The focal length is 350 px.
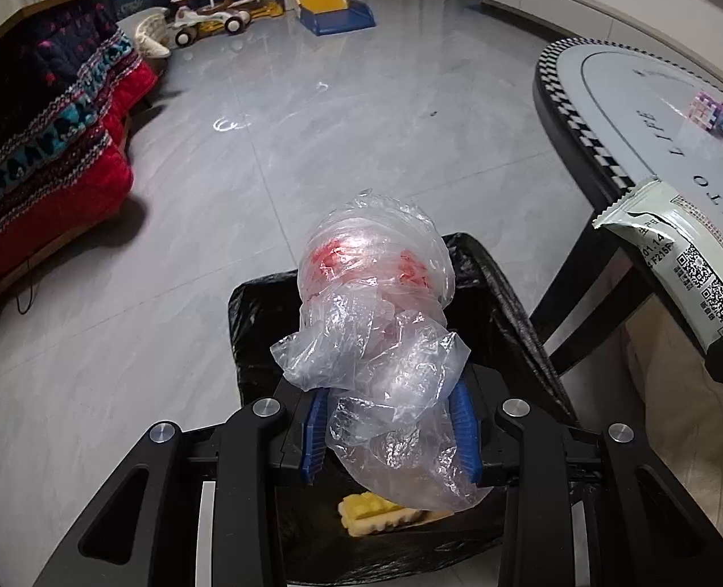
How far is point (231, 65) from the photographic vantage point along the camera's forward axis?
1.411 m

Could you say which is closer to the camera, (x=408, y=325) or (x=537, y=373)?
(x=408, y=325)

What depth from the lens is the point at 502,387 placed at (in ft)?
0.284

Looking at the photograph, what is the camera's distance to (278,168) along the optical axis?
874 millimetres

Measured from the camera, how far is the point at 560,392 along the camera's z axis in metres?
0.304

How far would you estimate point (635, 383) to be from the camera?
1.532 ft

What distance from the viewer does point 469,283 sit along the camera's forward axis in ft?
1.290

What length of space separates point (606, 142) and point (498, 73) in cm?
130.7

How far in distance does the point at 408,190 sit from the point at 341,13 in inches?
68.45

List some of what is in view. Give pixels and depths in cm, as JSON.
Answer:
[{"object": "table", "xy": [676, 140], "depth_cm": 22.1}, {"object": "black bin bag", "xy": [483, 288], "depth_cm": 38.6}, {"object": "plastic bag", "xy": [375, 322], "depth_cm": 9.2}]

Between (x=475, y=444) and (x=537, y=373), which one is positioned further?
(x=537, y=373)

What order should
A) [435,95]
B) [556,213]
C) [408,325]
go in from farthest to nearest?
1. [435,95]
2. [556,213]
3. [408,325]

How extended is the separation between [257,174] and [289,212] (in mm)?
194

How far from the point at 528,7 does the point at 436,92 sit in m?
1.164

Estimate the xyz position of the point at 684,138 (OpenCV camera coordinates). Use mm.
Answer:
(341, -158, 224)

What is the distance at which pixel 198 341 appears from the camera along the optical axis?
0.618m

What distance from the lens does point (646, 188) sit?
0.096 metres

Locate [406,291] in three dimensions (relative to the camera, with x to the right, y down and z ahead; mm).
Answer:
(13, -1, 99)
